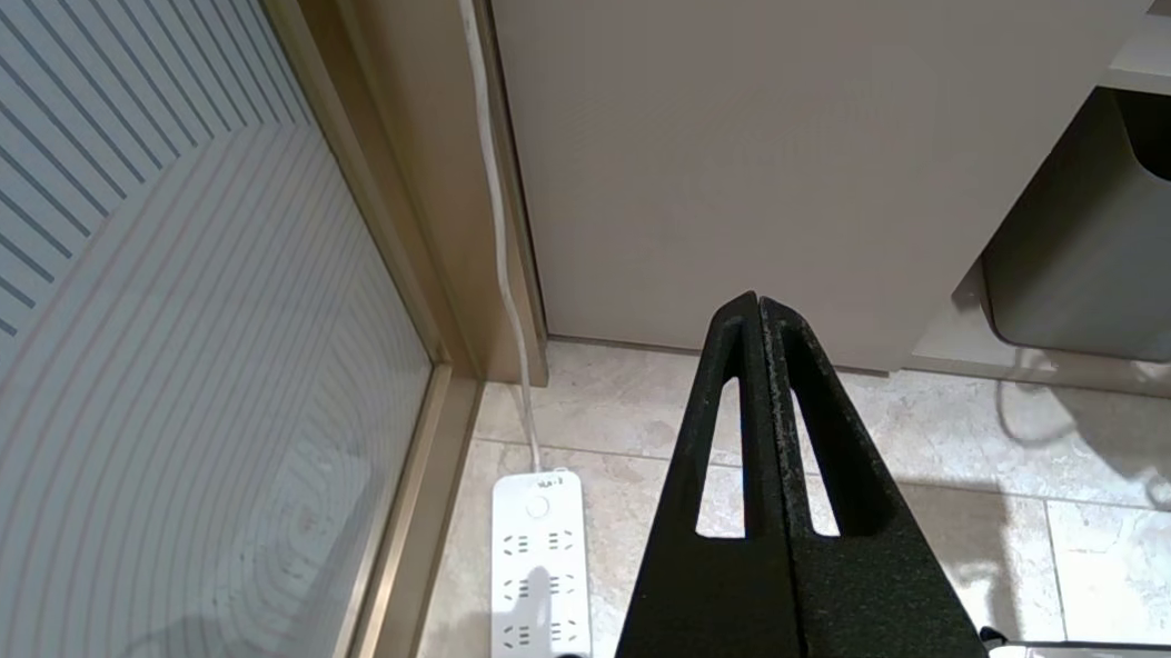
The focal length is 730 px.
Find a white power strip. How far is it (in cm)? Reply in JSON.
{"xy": [539, 516], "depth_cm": 72.2}
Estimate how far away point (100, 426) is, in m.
0.288
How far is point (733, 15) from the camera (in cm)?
45.0
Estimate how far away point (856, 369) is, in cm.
86.1
